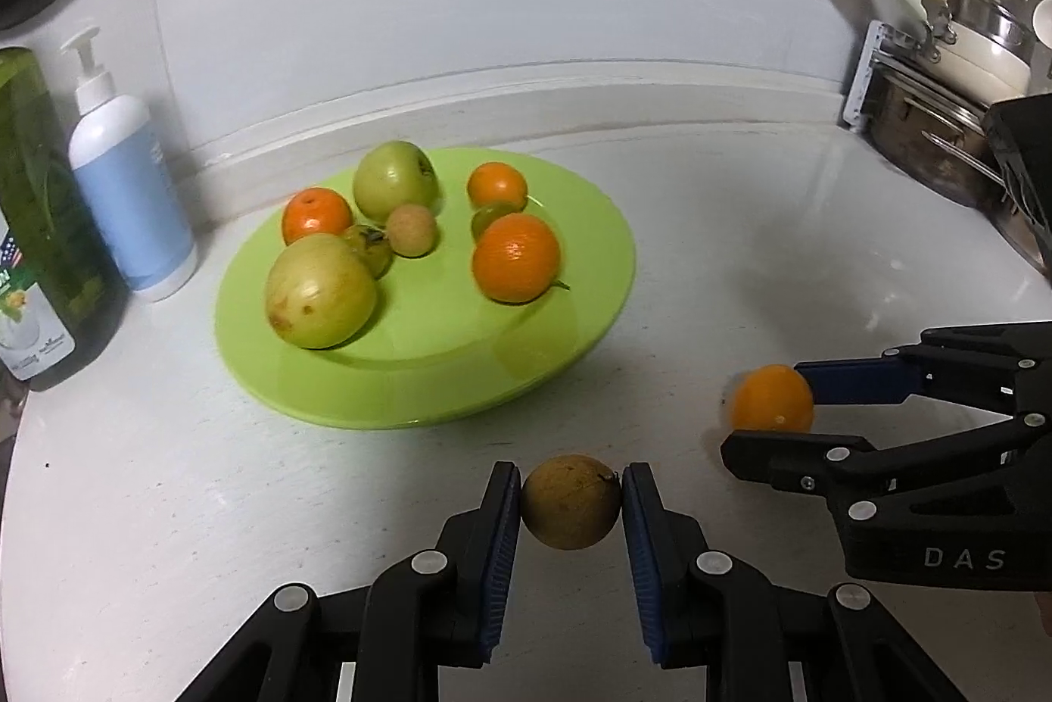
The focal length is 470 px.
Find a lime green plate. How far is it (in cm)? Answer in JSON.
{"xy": [439, 354], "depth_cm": 19.0}
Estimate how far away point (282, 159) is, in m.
0.268
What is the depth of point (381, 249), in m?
0.212
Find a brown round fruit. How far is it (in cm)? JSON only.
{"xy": [574, 494], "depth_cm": 11.0}
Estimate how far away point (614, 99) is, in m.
0.360
